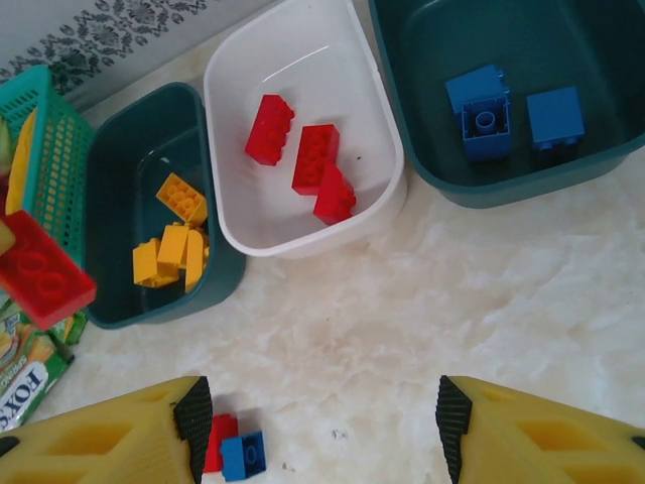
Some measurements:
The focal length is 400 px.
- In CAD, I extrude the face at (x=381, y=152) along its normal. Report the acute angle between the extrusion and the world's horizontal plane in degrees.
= 86
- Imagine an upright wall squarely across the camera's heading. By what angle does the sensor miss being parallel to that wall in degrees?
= 61
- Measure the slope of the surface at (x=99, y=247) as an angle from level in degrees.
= 86
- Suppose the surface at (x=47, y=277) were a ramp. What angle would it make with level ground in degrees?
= 51
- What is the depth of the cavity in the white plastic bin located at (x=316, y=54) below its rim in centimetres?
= 6.3
